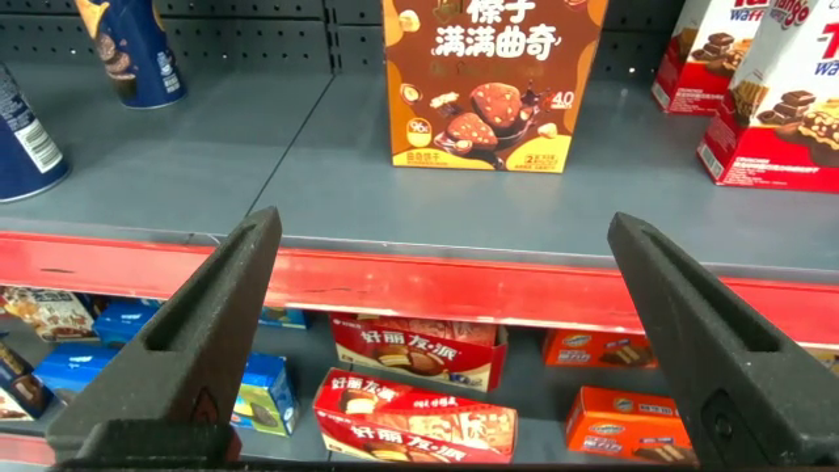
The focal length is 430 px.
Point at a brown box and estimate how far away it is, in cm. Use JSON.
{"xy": [496, 85], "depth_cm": 28.8}
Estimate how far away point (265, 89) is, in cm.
45.4
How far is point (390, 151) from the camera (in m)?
0.362
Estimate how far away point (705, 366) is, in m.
0.082
